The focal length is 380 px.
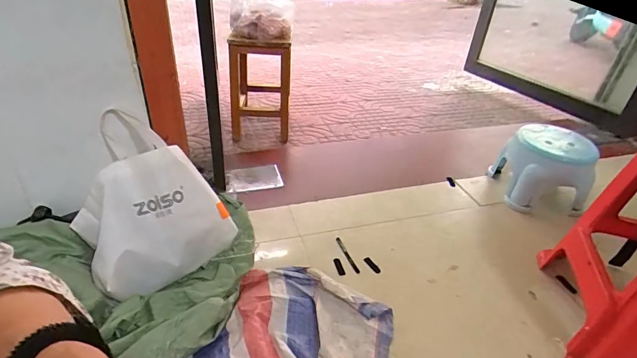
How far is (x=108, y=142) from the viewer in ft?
2.69

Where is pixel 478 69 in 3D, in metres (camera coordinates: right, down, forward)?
(1.068, -0.728, 2.559)

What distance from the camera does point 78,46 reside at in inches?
28.04

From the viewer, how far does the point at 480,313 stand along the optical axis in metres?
0.90

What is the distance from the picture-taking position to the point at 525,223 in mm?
1167

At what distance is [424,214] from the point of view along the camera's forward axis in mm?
1154

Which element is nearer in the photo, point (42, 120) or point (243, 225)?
point (42, 120)

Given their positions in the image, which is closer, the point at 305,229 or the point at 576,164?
the point at 305,229

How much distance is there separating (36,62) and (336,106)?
1.28 m

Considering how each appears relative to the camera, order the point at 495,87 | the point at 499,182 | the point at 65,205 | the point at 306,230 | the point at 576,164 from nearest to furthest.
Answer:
the point at 65,205
the point at 306,230
the point at 576,164
the point at 499,182
the point at 495,87

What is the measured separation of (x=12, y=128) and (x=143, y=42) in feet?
1.08

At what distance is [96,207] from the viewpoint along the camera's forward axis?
0.80m

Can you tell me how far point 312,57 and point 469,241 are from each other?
159.3 centimetres

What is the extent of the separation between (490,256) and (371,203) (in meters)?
0.36

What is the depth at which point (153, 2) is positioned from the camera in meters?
0.70

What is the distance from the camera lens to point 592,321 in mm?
787

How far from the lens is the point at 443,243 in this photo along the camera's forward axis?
1.06 metres

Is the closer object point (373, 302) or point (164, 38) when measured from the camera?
point (164, 38)

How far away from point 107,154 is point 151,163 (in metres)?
0.13

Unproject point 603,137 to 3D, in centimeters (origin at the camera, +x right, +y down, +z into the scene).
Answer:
(127.6, -18.4, 172.1)

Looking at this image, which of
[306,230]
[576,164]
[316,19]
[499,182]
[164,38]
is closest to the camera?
[164,38]

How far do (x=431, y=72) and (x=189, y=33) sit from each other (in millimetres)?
1549

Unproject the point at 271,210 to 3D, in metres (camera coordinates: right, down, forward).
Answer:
(-0.138, 0.090, 1.100)
